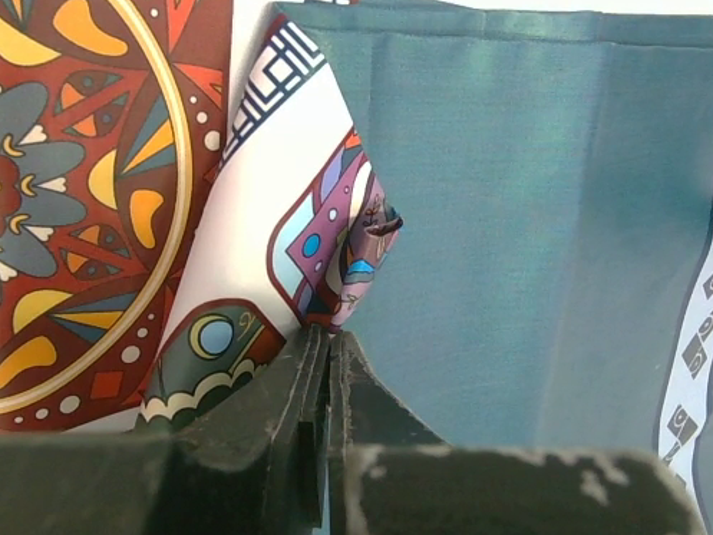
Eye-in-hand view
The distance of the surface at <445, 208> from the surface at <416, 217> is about 1.1 centimetres.
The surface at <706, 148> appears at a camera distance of 22.9 centimetres.
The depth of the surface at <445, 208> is 16.6 centimetres.
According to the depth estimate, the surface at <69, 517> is 3.1 centimetres from the camera.
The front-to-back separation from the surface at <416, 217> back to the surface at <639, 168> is 4.9 centimetres.
